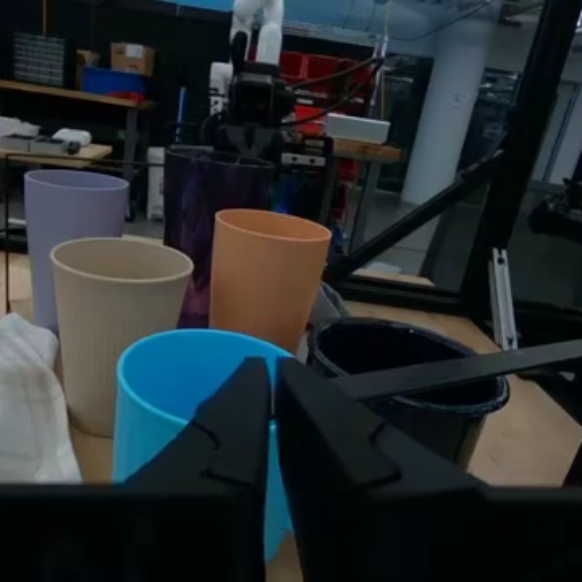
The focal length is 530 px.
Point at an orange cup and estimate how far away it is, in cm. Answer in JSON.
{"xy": [269, 244], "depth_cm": 31.3}
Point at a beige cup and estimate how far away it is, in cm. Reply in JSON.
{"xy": [139, 314], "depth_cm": 28.9}
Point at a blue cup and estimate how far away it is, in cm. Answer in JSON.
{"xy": [175, 366], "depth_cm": 26.2}
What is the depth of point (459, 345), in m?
0.31
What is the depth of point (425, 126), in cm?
493.4
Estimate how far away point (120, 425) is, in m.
0.22
